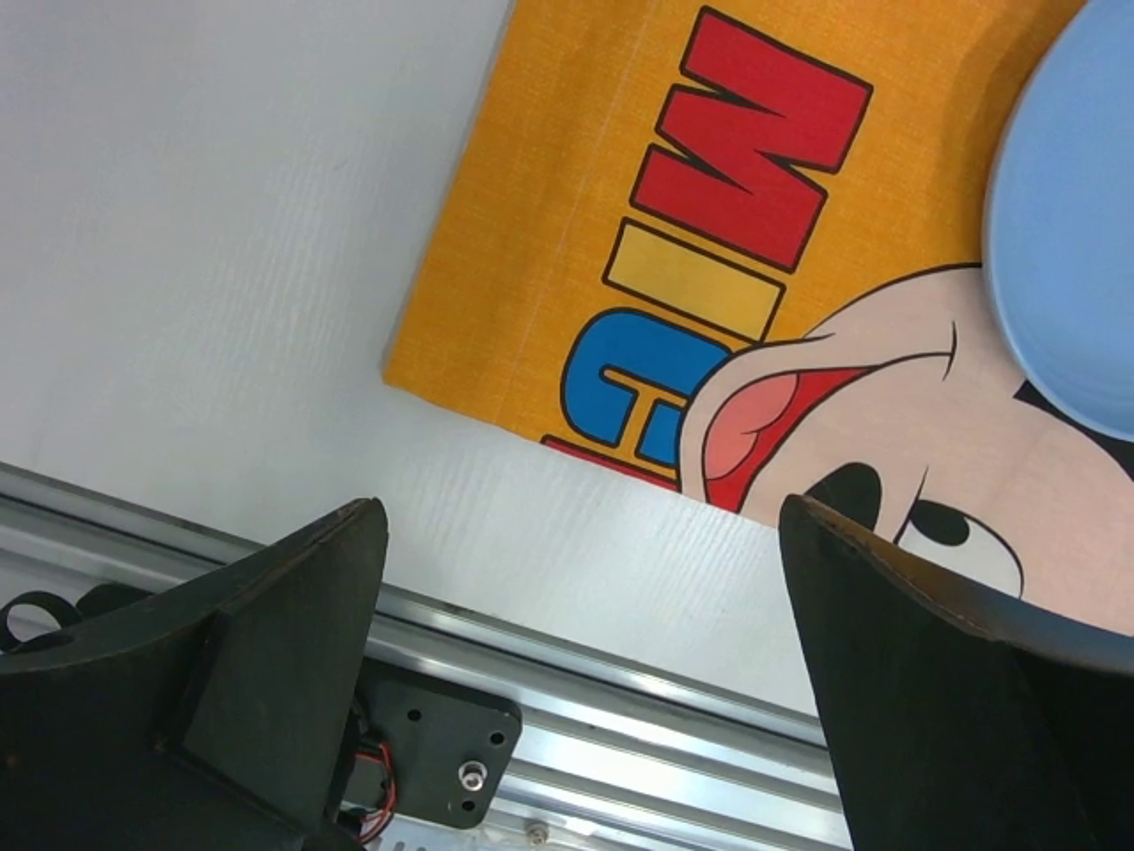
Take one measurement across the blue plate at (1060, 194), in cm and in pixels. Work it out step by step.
Physical span ≈ 13.8 cm
Edges: (1059, 39), (1059, 406)
Apparent span = 406 − 39 = 367 px
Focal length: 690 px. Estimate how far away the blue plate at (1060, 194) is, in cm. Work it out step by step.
Distance from the camera = focal length × physical span ÷ apparent span = 690 × 13.8 ÷ 367 = 25.9 cm
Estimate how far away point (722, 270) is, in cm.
28.0
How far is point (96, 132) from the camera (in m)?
0.25
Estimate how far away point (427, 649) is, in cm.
31.5
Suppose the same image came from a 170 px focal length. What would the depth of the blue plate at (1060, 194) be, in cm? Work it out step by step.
Distance from the camera = focal length × physical span ÷ apparent span = 170 × 13.8 ÷ 367 = 6.4 cm
